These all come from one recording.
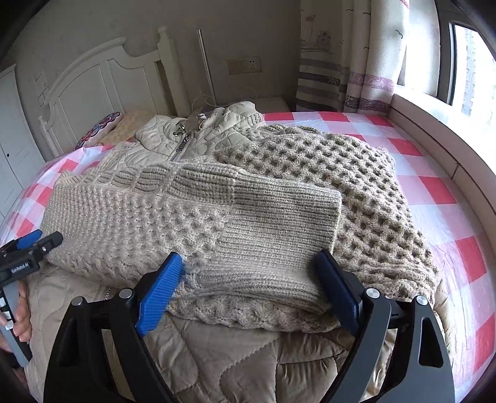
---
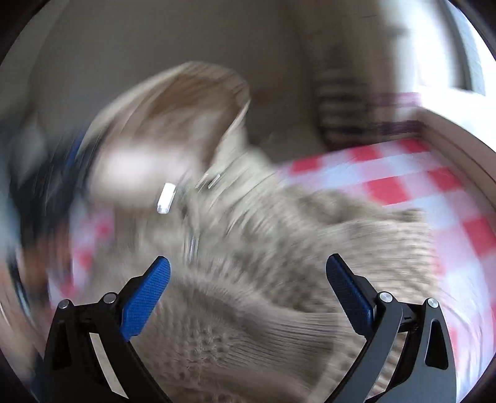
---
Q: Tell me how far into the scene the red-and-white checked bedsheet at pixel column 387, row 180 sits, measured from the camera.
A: 224 millimeters
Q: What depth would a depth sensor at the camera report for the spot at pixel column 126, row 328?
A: 52 millimeters
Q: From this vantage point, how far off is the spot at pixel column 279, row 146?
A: 843 millimeters
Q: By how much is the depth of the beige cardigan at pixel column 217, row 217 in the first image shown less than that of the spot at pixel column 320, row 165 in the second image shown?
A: 183 millimeters
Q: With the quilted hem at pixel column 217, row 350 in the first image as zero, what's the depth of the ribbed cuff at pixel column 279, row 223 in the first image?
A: 36 millimeters
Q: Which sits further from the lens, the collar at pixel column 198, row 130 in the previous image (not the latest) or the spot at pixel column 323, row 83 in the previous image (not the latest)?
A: the spot at pixel column 323, row 83 in the previous image (not the latest)
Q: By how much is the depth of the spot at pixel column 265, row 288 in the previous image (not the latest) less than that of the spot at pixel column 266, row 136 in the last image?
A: 908 millimeters
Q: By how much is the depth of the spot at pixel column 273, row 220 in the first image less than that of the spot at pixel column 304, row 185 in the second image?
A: 168 millimeters
